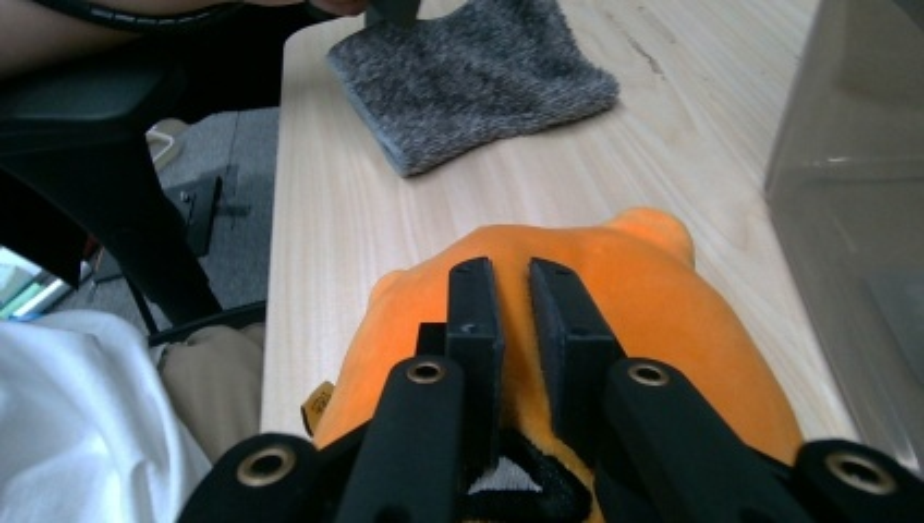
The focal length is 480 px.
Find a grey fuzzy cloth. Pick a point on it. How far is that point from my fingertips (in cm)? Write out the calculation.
Where the fingertips would meet: pixel (499, 289), depth ≈ 11.2 cm
Grey fuzzy cloth: pixel (480, 77), depth ≈ 28.2 cm
Forward = object depth - fingertip depth = 28.2 - 11.2 = 17.0 cm
Right of the fingertips ≈ 0.2 cm
Down from the fingertips ≈ -11.6 cm
Straight-line distance = √(forward² + right² + down²) = √(17.0² + 0.2² + (-11.6)²) = 20.6 cm
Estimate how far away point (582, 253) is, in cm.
14.7
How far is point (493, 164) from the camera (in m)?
0.285
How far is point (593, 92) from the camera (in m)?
0.280
